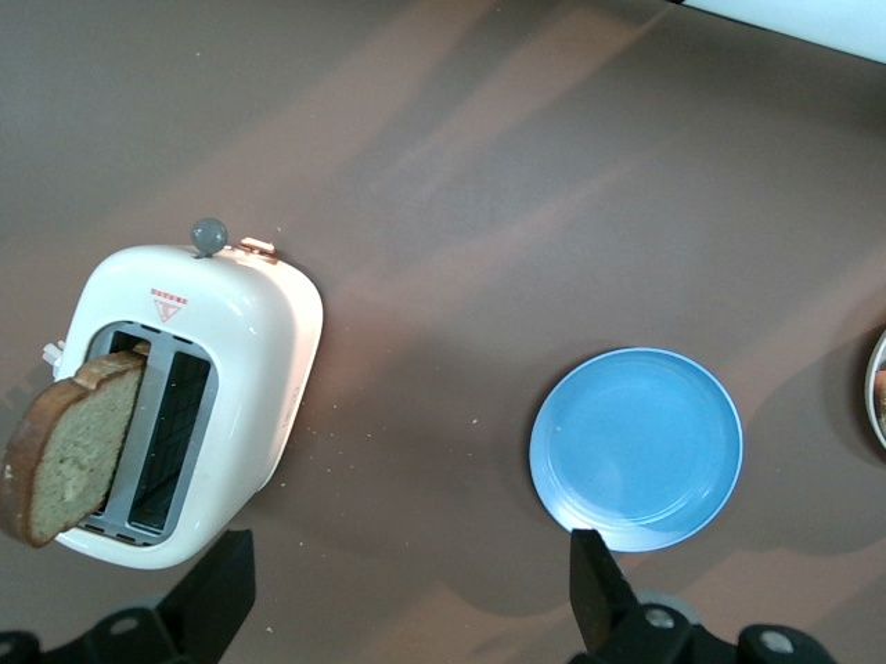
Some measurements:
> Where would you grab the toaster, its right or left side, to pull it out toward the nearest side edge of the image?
left
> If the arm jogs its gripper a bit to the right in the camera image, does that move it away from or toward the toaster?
away from
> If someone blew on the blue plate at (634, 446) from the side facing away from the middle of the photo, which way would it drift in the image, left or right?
left
